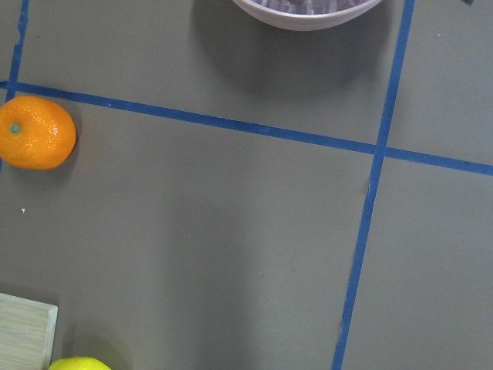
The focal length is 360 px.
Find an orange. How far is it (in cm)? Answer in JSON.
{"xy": [38, 135], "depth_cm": 33.7}
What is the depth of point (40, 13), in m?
0.38
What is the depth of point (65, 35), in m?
0.38
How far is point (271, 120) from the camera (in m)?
0.37
